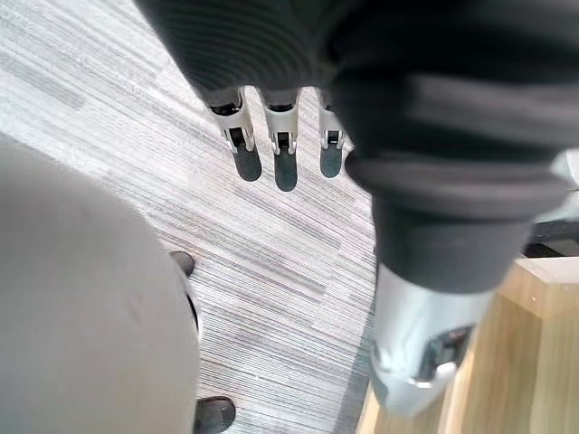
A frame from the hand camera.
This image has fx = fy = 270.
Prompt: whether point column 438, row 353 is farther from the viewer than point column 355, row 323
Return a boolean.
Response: False

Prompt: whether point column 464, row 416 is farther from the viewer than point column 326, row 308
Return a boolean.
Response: False

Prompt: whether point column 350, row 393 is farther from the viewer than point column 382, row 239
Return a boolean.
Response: True

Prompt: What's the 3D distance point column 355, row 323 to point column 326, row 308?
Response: 3.5 inches

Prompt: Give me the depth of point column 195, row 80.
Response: 3.2 inches

